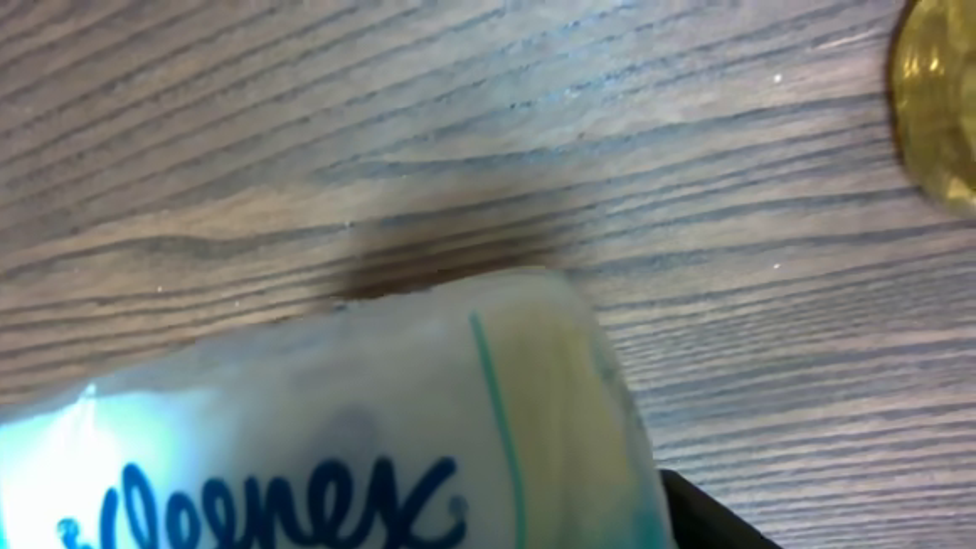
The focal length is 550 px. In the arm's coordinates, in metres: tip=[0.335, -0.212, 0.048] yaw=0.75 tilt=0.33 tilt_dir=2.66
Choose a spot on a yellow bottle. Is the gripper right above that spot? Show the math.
Yellow bottle: at (936, 44)
Spot straight below the gripper: (458, 399)
Gap right in the picture ≈ 0.101 m
Gap up in the picture ≈ 0.086 m
Picture right, in the arm's axes = (cos(yaw), sin(yaw)) = (cos(0.75), sin(0.75)) = (0.732, 0.682)
Picture up, in the arm's axes = (-sin(yaw), cos(yaw)) = (-0.682, 0.732)
Move = gap right × picture right + gap up × picture up = 0.101 × (0.732, 0.682) + 0.086 × (-0.682, 0.732) = (0.015, 0.132) m
Goal = tip + move = (0.335, -0.212) + (0.015, 0.132) = (0.350, -0.080) m
Length of the move = √(0.015² + 0.132²) = 0.133 m
Lined up (within 0.02 m)? 0.133 ≥ 0.02, so no
